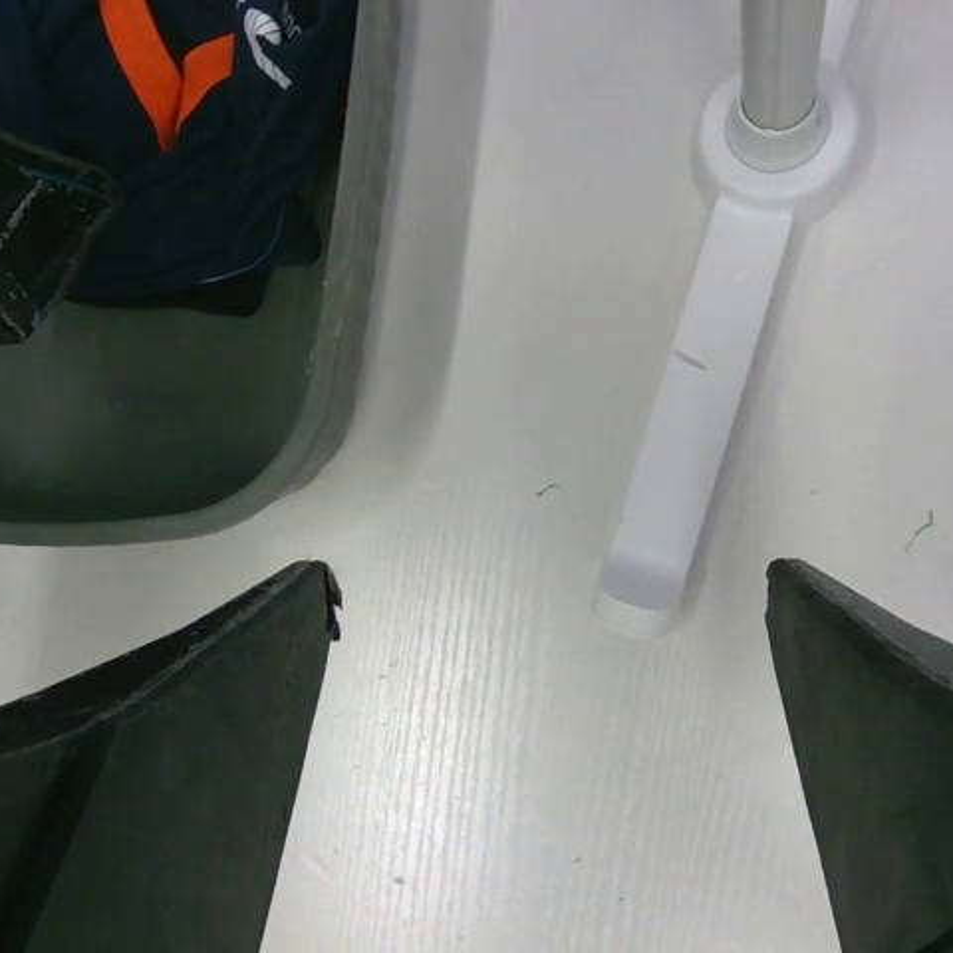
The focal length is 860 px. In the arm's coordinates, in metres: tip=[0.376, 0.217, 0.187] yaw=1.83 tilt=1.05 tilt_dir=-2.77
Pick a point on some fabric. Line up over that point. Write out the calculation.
Fabric: at (185, 90)
Going straight down, the gripper lands at: (626, 592)
Gap right in the image ~ -0.167 m
Gap up in the image ~ 0.192 m
Image right, in the arm's axes = (cos(yaw), sin(yaw)) = (cos(1.83), sin(1.83)) = (-0.256, 0.967)
Image up, in the arm's axes = (-sin(yaw), cos(yaw)) = (-0.967, -0.256)
Move = gap right * image right + gap up * image up = -0.167 * (-0.256, 0.967) + 0.192 * (-0.967, -0.256) = (-0.143, -0.211) m
Target = tip + move = (0.376, 0.217) + (-0.143, -0.211) = (0.233, 0.006) m
Distance to move = sqrt((-0.143)**2 + (-0.211)**2) = 0.255 m
Lined up before moving (within 0.02 m)? 0.255 >= 0.02, so no
